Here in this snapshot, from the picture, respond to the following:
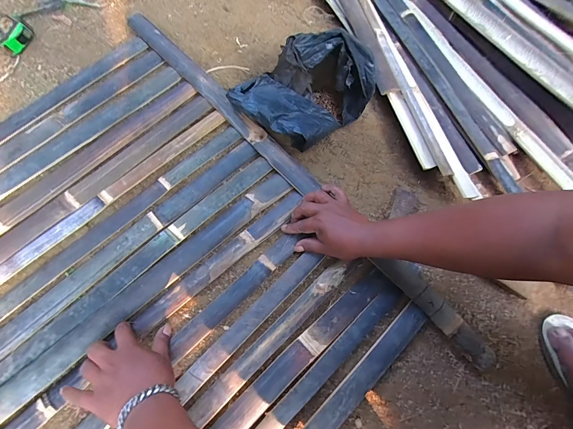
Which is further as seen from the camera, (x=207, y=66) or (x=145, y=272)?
(x=207, y=66)

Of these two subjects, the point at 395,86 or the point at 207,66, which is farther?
the point at 207,66

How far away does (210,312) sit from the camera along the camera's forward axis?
48.5 centimetres

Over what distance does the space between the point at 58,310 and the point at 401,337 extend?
21.55 inches

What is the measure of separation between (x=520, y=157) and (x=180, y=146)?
27.19 inches

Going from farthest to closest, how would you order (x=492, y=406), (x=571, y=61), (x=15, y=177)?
(x=571, y=61)
(x=15, y=177)
(x=492, y=406)

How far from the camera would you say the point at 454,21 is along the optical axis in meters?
0.721

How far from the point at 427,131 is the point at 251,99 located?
33.6 centimetres

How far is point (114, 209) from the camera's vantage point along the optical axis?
552 millimetres

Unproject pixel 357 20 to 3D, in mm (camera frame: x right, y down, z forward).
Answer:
(160, -436, 677)

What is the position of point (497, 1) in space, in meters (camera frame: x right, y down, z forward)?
(0.490, -0.498, 0.702)

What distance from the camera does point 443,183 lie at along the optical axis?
1.965 feet

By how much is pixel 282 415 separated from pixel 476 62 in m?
0.817

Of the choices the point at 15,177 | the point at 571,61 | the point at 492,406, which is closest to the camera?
the point at 492,406

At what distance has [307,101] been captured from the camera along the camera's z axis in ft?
1.886

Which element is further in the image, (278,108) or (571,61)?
(571,61)

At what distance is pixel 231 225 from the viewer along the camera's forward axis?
52.7cm

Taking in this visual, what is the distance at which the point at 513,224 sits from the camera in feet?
1.011

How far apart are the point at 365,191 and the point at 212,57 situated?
45.4 cm

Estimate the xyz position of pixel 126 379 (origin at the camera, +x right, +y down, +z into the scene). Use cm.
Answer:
(-20.6, 21.2, 38.7)

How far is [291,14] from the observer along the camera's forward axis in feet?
2.409

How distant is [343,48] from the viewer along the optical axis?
1.551 ft

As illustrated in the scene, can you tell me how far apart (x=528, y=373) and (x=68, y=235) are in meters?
0.807
